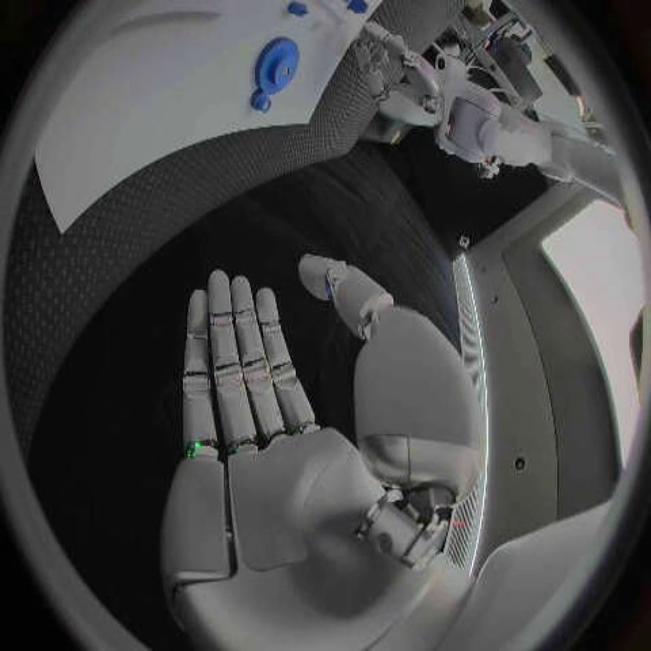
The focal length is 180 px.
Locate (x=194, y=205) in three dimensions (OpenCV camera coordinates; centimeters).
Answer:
(-18.1, -13.7, 20.3)

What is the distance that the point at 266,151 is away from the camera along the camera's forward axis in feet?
0.84

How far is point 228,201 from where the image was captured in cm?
27.4

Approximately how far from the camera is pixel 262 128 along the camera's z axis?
7.89 inches

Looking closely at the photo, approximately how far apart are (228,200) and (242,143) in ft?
0.32

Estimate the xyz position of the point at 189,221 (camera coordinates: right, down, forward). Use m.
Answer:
(-0.199, -0.124, 0.215)

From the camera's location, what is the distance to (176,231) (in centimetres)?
20.2

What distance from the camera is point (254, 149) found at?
0.23 metres

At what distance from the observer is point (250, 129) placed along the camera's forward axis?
0.605 feet

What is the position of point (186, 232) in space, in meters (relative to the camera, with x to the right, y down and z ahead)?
(-0.204, -0.112, 0.218)

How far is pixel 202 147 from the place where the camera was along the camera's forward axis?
144 mm

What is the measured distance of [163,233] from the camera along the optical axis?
179 millimetres

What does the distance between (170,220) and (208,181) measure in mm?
68

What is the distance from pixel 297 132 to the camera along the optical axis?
0.913ft

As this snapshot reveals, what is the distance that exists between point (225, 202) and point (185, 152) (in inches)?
5.84
